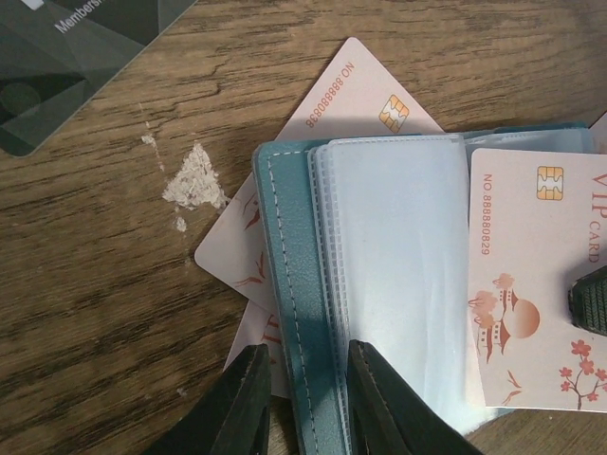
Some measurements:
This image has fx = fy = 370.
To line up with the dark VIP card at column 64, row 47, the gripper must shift left.
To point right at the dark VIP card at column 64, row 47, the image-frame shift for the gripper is up.
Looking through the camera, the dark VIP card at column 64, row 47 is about 8.4 centimeters away.
